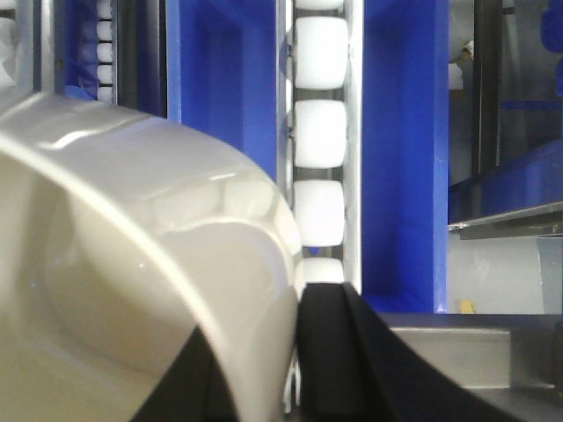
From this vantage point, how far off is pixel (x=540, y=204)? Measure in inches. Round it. Depth: 17 in.
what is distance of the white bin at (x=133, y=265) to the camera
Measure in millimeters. 159 mm or so.
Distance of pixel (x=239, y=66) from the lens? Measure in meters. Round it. It's about 0.71 m away.
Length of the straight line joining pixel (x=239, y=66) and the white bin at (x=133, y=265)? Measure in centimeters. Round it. It's about 60 cm.
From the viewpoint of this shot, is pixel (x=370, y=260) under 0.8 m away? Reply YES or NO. YES
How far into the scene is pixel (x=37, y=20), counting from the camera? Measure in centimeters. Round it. 21 cm from the camera.
